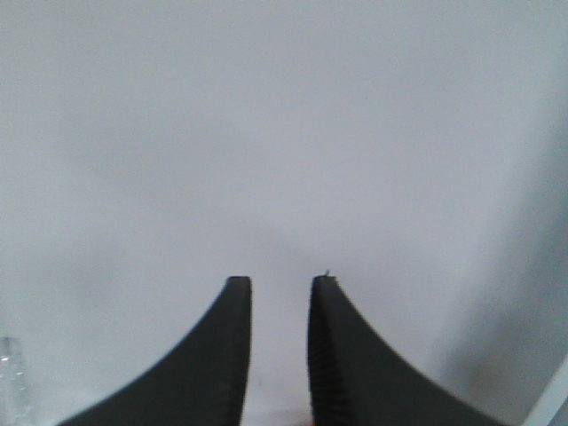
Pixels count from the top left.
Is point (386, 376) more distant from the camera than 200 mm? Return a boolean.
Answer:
False
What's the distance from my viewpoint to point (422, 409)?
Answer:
Around 6.3 cm
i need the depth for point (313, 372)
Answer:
Around 9.9 cm
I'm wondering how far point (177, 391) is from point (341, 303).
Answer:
Around 4.3 cm
